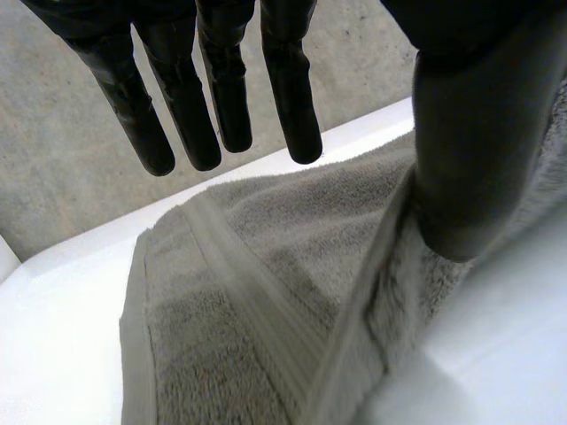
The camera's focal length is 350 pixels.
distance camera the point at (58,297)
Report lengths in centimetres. roughly 34 cm
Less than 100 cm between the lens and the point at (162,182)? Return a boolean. true
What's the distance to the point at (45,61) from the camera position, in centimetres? roughly 51 cm
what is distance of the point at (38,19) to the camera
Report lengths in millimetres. roughly 492 mm
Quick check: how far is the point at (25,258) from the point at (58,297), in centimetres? roughly 30 cm
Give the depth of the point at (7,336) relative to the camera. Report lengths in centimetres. roughly 31 cm
